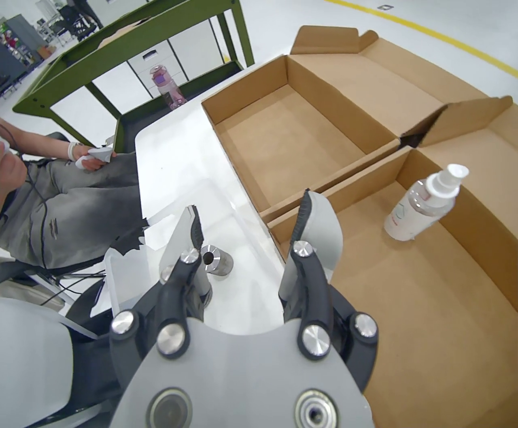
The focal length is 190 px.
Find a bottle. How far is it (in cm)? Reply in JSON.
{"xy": [421, 202], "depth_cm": 17.2}
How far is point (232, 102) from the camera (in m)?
0.441
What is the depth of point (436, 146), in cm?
22.9
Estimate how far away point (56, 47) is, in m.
3.702
